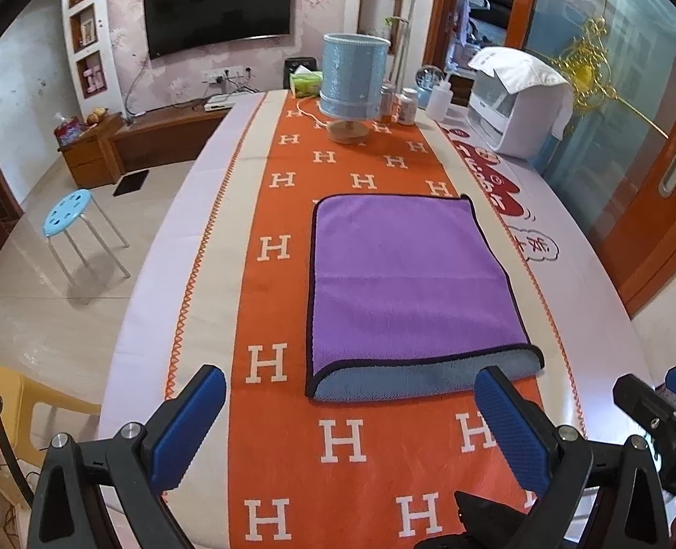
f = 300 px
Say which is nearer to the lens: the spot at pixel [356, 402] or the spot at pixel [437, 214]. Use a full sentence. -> Of the spot at pixel [356, 402] and the spot at pixel [437, 214], the camera is closer to the spot at pixel [356, 402].
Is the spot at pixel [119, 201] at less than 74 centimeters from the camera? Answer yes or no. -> no
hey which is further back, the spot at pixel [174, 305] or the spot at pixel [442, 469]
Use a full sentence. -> Between the spot at pixel [442, 469] and the spot at pixel [174, 305], the one that lies farther from the camera is the spot at pixel [174, 305].
